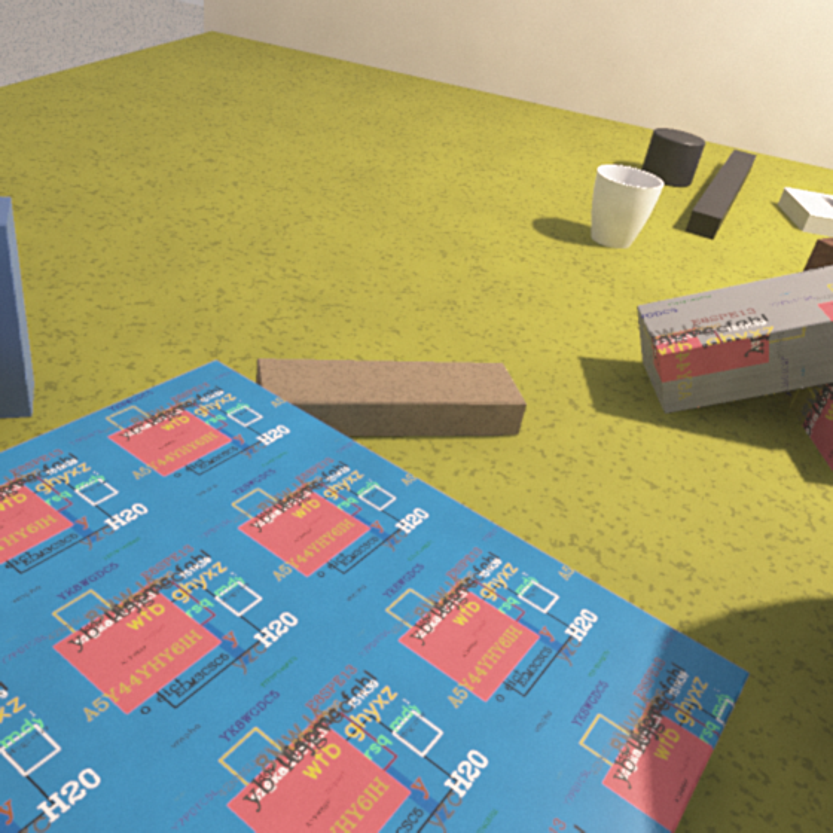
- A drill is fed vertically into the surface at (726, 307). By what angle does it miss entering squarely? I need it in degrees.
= 23
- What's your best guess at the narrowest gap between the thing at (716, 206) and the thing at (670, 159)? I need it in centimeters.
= 2
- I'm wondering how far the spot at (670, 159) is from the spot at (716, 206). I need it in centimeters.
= 11
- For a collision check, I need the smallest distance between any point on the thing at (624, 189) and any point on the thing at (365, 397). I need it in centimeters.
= 25
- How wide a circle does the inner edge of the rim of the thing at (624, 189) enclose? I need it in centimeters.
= 5
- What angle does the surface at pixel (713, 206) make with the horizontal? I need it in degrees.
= 0
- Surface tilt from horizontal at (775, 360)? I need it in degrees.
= 90
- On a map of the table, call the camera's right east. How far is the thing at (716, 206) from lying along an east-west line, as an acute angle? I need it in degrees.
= 64
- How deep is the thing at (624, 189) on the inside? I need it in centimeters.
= 5
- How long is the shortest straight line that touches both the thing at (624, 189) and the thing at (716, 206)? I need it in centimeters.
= 7
